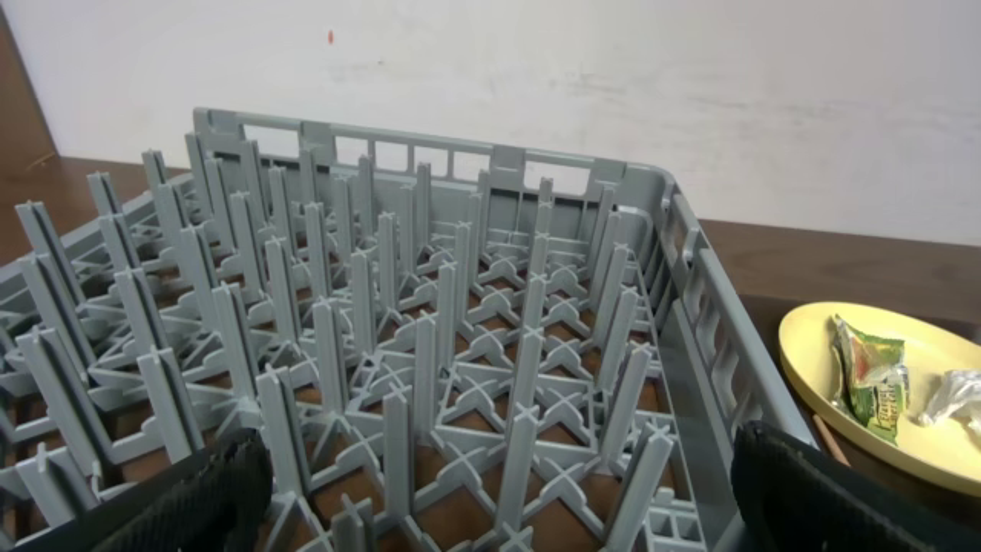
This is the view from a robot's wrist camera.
<question>Which side of the fingers is the dish rack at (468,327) on, and how far over? Reply in plain English.</question>
<answer>Centering the tool tip on the dish rack calls for a sideways translation of 0.019 meters to the left.</answer>
<question>If the end effector travels 0.2 meters straight along where it's pointed, does it stop short of the dish rack? True or false?</question>
<answer>true</answer>
